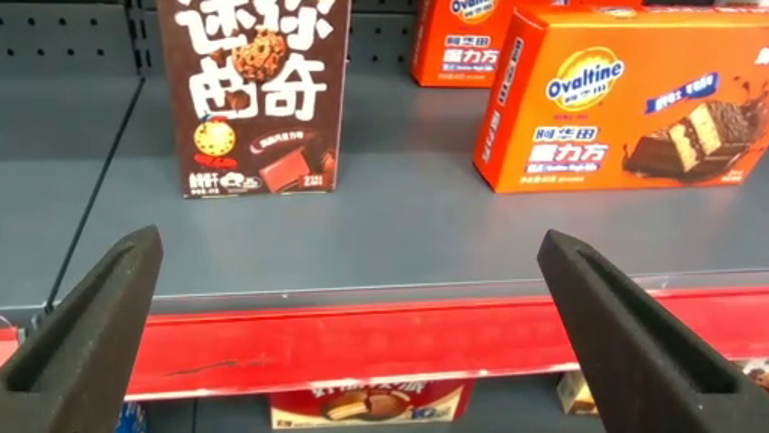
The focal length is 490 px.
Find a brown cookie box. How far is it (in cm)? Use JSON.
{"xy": [254, 86], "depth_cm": 26.9}
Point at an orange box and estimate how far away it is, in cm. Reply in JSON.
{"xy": [638, 94], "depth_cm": 28.2}
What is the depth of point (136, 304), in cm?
10.7
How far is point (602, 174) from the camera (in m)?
0.314
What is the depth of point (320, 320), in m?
0.236
